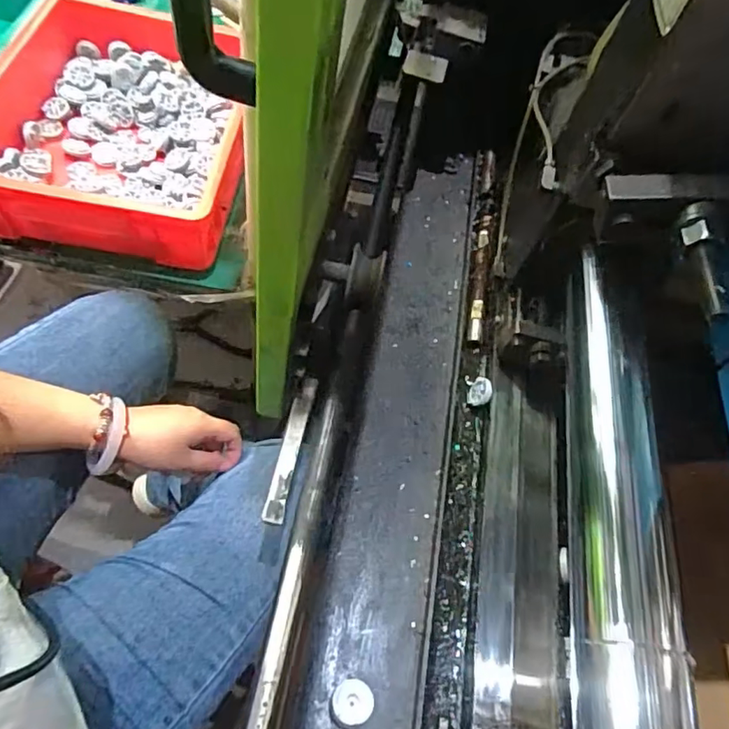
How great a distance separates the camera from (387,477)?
0.496 metres

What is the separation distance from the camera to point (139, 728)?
1.384 feet

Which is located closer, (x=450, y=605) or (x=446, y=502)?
(x=450, y=605)

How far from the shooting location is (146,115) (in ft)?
2.326

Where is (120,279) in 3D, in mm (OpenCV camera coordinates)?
(-273, -94, 628)

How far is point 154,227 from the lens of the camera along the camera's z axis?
0.562 metres

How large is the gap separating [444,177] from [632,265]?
305mm

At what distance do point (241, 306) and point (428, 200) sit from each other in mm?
352

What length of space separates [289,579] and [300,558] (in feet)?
0.050

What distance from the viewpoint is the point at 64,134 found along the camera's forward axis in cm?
69.0

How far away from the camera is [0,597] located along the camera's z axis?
0.288 m

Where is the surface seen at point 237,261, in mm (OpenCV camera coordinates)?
(-141, -115, 621)

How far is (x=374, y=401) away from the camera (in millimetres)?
533

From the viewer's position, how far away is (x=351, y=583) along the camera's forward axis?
44.2 centimetres

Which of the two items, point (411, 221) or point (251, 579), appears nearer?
point (251, 579)

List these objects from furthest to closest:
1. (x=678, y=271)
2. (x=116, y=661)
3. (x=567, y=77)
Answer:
(x=567, y=77) > (x=678, y=271) > (x=116, y=661)

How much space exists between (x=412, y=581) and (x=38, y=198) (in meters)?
0.496

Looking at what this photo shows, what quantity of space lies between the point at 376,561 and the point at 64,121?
25.17 inches

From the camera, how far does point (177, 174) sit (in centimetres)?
66.2

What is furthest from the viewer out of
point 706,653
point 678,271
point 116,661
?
point 706,653

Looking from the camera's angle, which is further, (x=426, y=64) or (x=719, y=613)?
(x=719, y=613)

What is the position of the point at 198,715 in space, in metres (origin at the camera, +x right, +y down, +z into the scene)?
(-0.137, 0.292, 0.453)

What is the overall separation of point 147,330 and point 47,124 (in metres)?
0.340
